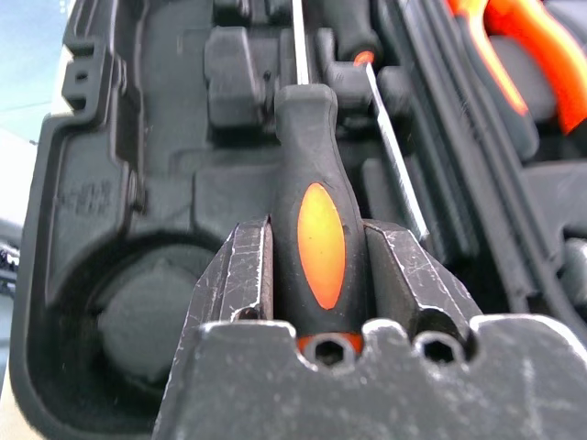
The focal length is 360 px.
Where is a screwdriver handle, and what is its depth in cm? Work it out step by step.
Location: (316, 224)
Edges: (273, 212), (358, 208)
Apparent size = √((358 - 273)² + (212 - 208)²) = 85 px
True size ≈ 2.1 cm
Depth = focal length × true size / apparent size = 360 × 2.1 / 85 = 8.9 cm
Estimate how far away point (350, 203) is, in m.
0.089
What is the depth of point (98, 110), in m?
0.128
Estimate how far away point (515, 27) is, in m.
0.165
